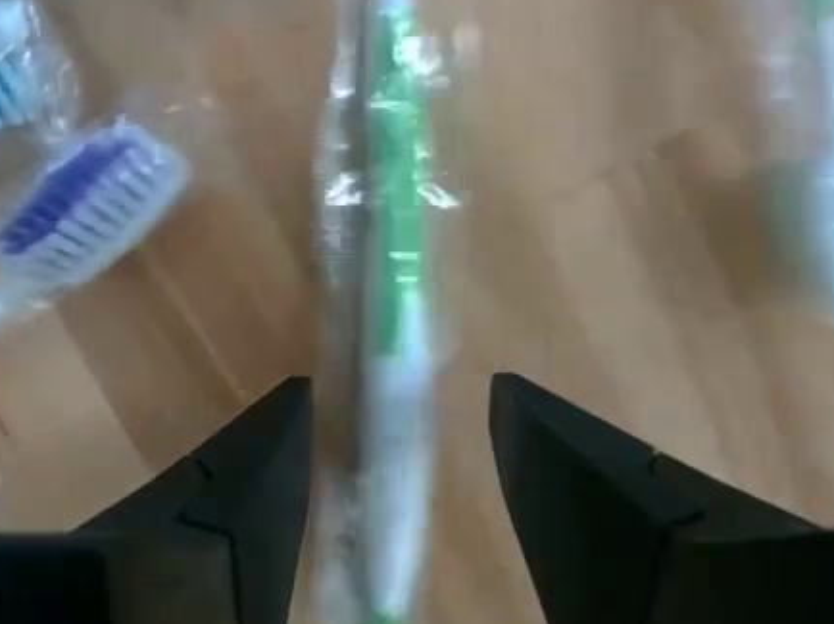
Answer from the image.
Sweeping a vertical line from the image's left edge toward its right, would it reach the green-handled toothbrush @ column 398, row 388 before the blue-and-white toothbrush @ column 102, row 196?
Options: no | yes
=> no
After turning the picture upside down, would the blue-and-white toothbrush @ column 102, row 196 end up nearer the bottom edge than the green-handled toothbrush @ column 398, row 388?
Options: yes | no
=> yes
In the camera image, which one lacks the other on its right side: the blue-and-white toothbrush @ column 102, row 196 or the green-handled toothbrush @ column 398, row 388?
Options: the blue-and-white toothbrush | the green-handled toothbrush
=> the green-handled toothbrush
